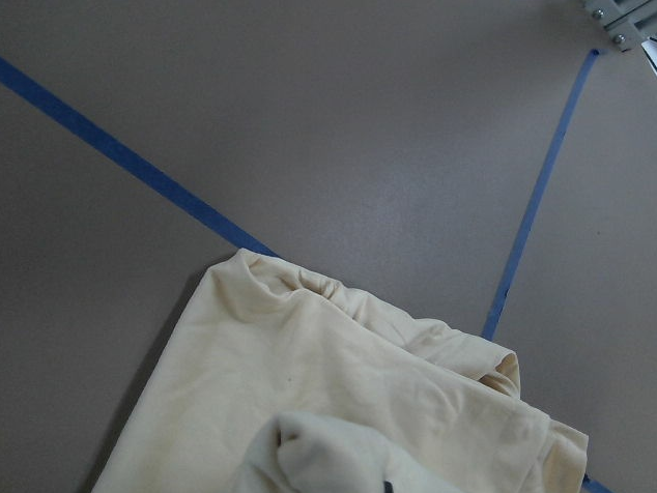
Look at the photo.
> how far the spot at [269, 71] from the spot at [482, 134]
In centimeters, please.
16.7
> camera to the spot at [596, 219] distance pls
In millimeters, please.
403
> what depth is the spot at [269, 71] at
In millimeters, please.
287
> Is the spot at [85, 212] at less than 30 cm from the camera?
Yes
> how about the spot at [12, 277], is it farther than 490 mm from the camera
No
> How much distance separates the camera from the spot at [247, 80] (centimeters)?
28.0
